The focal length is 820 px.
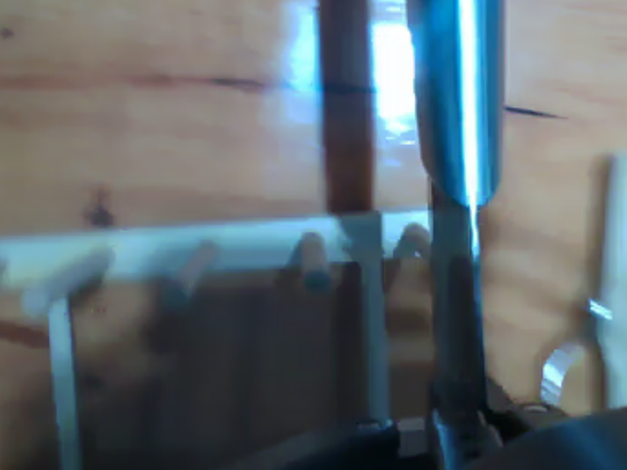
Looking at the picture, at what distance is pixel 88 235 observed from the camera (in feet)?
1.339

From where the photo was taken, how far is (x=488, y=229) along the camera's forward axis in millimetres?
416

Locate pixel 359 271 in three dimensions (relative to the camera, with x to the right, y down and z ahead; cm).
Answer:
(2.3, 1.8, 41.5)

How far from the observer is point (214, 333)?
1.366ft

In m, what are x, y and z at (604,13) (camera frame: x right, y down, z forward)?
(0.146, -0.111, 0.410)

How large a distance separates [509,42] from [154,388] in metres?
0.248

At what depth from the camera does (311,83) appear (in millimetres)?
409

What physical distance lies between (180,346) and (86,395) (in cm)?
5.2

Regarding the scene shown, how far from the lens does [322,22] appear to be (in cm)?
40.7

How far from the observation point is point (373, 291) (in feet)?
1.364

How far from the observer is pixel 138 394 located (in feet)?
1.371

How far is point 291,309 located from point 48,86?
16.3 centimetres

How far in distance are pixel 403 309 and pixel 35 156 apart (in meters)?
0.198

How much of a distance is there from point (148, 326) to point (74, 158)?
0.091 m

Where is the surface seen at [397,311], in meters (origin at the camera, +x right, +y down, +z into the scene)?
(0.042, 0.039, 0.417)

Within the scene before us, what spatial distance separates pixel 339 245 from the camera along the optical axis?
414 mm

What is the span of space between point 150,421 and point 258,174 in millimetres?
135

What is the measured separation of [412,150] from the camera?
1.355ft
